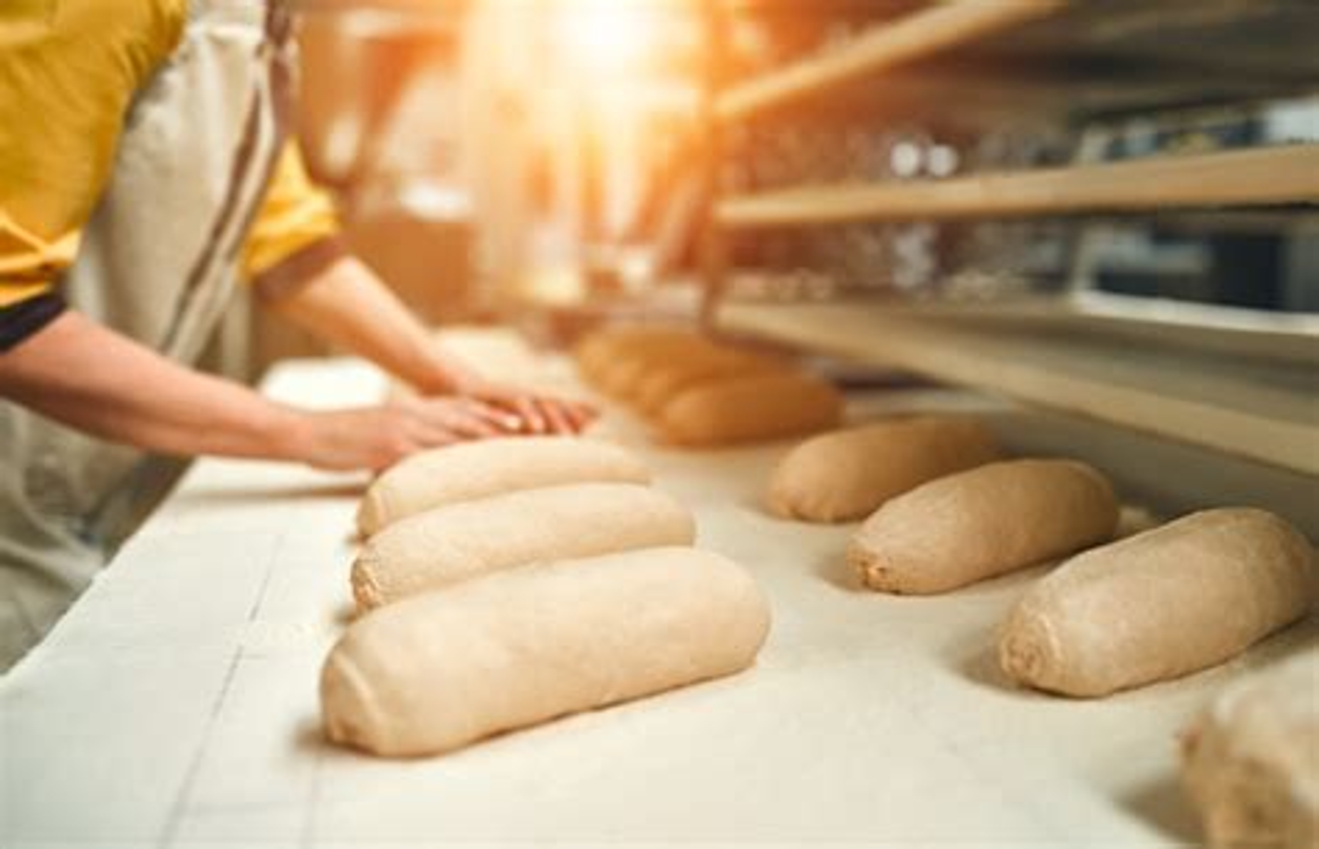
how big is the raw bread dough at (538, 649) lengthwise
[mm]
250 mm

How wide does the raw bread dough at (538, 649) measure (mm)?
82 mm

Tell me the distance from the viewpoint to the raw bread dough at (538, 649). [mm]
1000 mm

